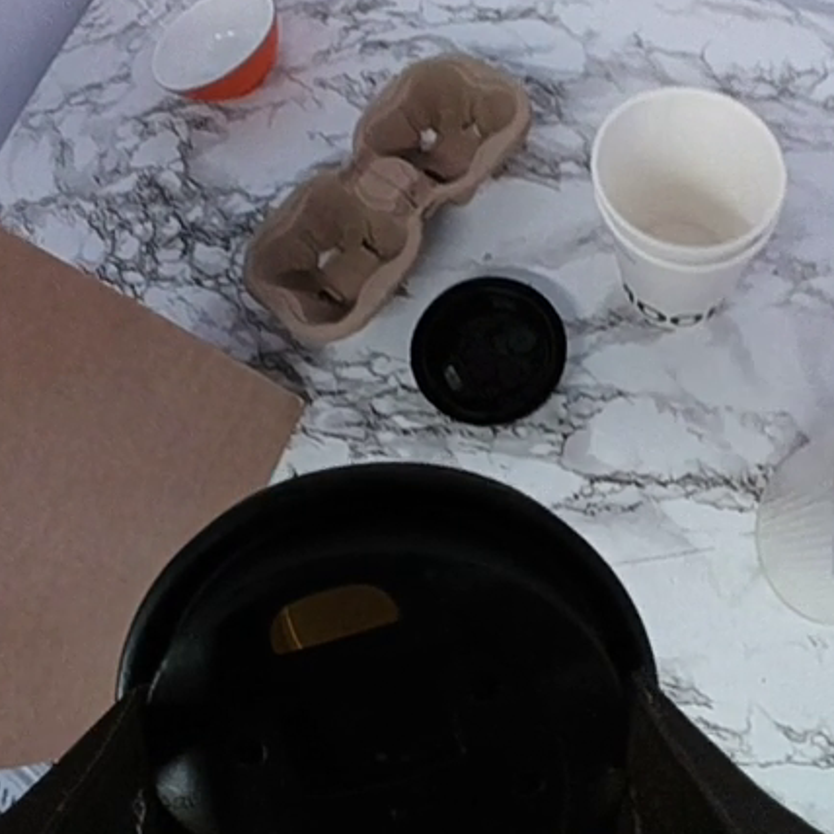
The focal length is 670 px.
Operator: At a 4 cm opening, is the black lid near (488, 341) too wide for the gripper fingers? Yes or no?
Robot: Yes.
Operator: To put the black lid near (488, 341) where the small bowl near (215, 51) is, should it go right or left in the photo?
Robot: Left.
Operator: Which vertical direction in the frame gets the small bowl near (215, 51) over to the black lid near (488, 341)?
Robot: Down.
